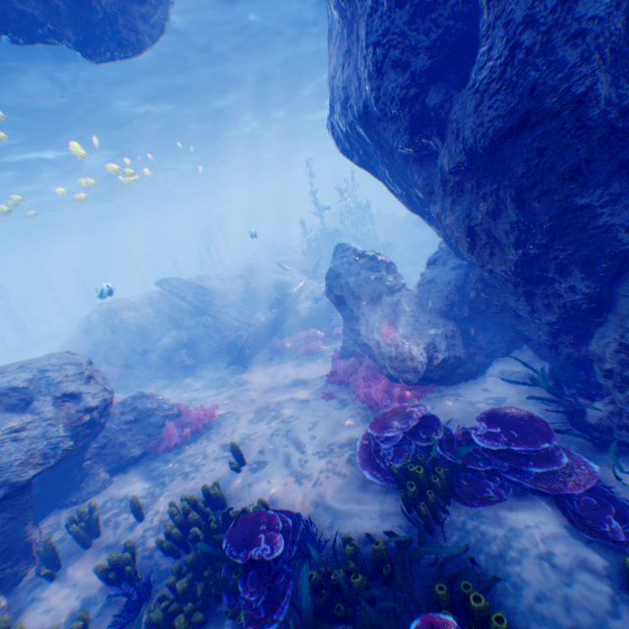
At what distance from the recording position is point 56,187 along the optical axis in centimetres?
2519

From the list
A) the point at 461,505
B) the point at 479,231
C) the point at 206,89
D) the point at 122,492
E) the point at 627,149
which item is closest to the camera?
the point at 627,149

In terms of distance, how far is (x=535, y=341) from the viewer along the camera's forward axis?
7.15 metres

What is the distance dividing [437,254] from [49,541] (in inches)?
431

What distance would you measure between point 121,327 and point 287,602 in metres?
16.9

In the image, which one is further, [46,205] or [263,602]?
[46,205]

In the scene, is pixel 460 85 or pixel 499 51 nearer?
pixel 499 51

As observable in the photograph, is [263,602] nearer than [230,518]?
Yes

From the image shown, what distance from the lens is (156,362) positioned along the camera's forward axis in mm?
15922

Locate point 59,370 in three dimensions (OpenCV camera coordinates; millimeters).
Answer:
(-5860, 1276, 7227)

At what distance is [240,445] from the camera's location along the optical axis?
792cm

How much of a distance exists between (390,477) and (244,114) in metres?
25.0

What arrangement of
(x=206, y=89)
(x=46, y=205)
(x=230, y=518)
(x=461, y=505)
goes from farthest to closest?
1. (x=46, y=205)
2. (x=206, y=89)
3. (x=230, y=518)
4. (x=461, y=505)

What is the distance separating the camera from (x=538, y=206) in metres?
4.62

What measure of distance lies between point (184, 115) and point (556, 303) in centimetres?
2245

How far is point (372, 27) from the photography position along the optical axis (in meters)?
5.29

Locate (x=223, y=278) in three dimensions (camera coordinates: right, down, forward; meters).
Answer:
(-6.49, -2.56, 22.44)

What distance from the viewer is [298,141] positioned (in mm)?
34875

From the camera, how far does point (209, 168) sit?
3462 cm

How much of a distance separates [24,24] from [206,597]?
10577mm

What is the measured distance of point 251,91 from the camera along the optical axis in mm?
19312

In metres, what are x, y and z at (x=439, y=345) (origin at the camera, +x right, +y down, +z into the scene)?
(2.86, 0.71, 7.17)

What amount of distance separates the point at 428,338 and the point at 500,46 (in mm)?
5212
